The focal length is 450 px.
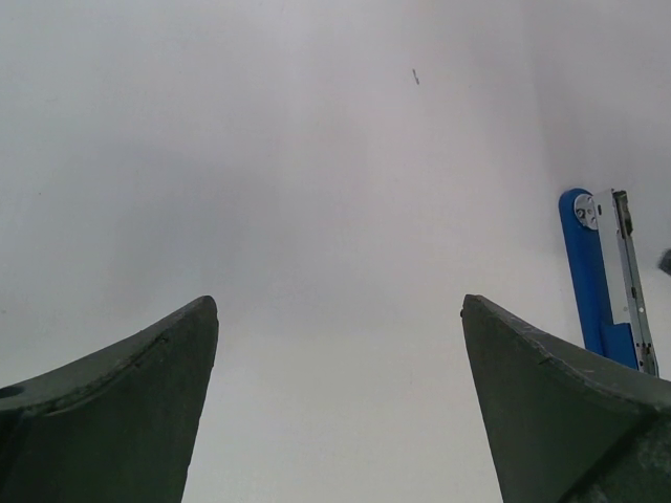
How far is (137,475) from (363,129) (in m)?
0.247

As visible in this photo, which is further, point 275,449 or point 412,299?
point 412,299

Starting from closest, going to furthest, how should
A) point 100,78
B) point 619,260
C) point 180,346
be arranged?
point 180,346 < point 100,78 < point 619,260

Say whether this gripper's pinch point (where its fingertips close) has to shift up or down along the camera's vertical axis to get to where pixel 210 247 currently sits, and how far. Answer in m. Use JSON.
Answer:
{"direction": "up", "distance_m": 0.020}

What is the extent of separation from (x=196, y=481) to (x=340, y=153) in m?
0.196

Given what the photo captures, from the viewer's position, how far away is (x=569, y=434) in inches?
3.11

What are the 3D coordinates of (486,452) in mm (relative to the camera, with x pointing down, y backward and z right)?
(115, -255, 87)

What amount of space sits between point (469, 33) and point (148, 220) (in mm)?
287

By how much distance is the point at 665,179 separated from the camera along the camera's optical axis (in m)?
0.385

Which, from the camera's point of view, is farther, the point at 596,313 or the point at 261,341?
the point at 596,313

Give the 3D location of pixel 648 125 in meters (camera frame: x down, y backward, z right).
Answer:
(-0.115, -0.401, 0.284)

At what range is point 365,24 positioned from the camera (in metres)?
0.326

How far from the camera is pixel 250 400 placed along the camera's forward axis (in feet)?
0.734

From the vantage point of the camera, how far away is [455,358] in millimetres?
267

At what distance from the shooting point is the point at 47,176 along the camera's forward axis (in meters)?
0.226

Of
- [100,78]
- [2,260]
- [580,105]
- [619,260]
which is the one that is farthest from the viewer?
[580,105]

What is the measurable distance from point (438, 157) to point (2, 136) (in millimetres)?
250

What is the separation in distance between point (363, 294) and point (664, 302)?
0.250m

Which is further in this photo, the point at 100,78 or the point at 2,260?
the point at 100,78

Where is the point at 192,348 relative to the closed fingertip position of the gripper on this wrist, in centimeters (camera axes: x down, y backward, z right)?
(0.8, 2.4, -4.1)

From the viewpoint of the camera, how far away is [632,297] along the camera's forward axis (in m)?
0.289

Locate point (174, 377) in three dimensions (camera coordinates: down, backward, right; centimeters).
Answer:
(3.1, -11.2, -4.0)

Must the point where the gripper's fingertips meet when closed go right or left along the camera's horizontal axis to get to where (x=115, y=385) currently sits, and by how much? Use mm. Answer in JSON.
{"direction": "left", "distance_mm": 42}

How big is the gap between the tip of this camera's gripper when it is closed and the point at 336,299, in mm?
106

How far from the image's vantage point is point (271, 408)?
22.6 cm

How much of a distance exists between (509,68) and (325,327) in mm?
266

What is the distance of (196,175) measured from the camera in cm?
25.0
